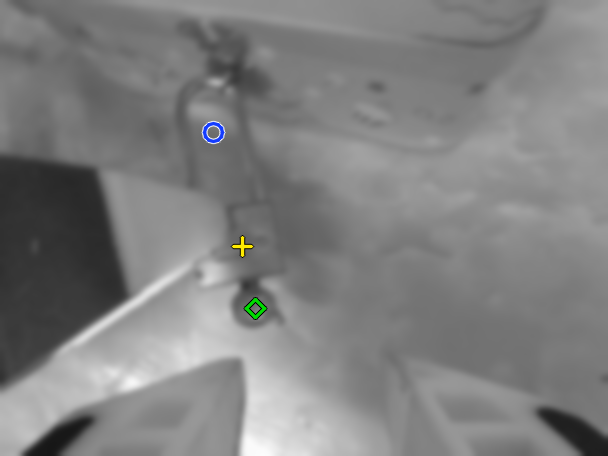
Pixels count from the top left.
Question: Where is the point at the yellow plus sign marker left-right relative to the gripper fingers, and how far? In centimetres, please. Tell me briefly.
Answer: From here, 2.3 cm left.

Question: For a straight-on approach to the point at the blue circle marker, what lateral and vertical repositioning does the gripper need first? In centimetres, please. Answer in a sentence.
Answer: Shift 4.7 cm left and 4.0 cm up.

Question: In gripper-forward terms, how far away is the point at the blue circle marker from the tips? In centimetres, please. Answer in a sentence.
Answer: I'd say 11.1 cm.

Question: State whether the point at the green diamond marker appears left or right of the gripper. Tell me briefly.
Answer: Hmm, left.

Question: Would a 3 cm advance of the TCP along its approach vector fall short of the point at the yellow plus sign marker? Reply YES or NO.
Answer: YES.

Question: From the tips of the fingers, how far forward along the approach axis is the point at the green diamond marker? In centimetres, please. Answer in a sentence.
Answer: That'd be 3.5 cm.

